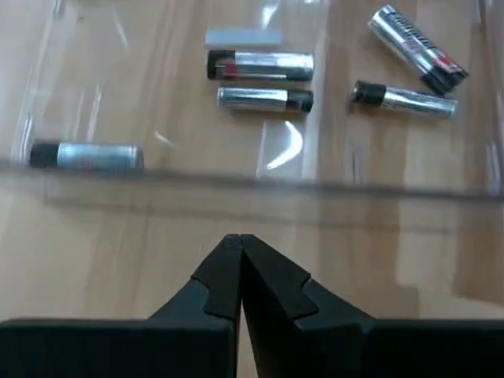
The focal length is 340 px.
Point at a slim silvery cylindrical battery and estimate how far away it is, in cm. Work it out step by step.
Position in the image: (374, 95)
Endpoints: (353, 90), (455, 110)
Size in pixels = √((455 - 353)² + (110 - 90)²) = 104 px
Actual size ≈ 5.2 cm
Depth = focal length × actual size / size in pixels = 340 × 5.2 / 104 = 17.0 cm
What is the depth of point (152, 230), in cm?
16.5
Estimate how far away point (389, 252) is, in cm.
15.6
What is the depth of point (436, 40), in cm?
17.8
